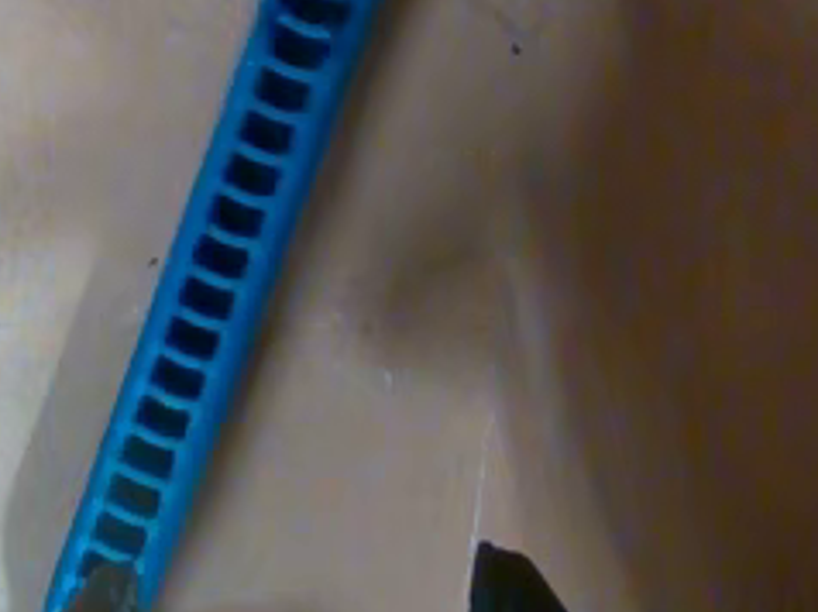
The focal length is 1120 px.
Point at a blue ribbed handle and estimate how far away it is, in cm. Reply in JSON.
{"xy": [317, 5], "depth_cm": 12.0}
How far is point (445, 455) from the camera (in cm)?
13.5
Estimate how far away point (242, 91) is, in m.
0.119
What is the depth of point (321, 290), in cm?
12.8
